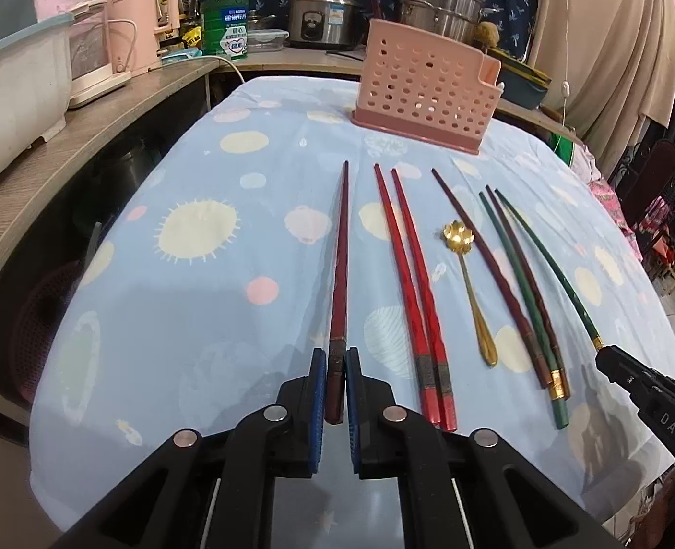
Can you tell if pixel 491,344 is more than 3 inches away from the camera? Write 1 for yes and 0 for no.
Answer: 1
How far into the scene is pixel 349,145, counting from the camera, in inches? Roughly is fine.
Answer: Estimated at 12 inches.
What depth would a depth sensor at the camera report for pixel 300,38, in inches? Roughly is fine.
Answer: It's about 28 inches away.
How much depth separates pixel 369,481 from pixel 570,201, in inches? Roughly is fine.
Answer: Around 9 inches deeper.
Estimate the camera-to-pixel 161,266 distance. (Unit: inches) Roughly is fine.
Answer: It's 7 inches away.
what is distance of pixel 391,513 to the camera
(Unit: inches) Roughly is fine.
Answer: Around 4 inches.
